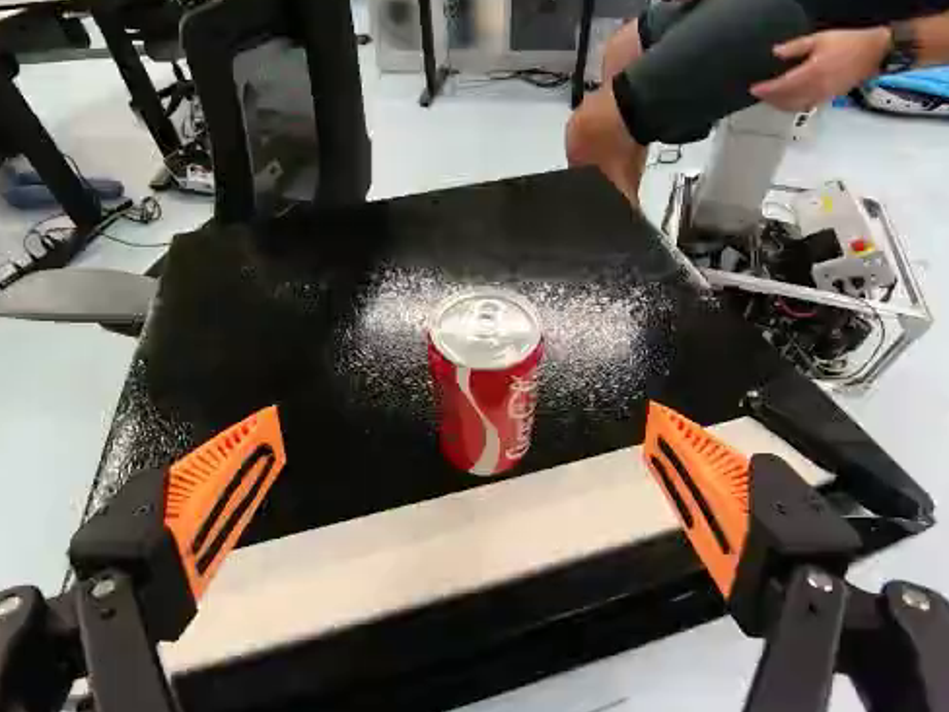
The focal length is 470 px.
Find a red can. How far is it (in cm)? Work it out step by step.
Pixel: (487, 386)
Endpoints: (434, 386), (537, 378)
Size in the image = √((537 − 434)² + (386 − 378)²) = 103 px
Physical size ≈ 5.0 cm
Distance = focal length × physical size / size in the image = 470 × 5.0 / 103 = 22.8 cm
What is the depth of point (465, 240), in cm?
44.2
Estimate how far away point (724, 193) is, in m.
1.13
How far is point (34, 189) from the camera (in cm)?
205.9
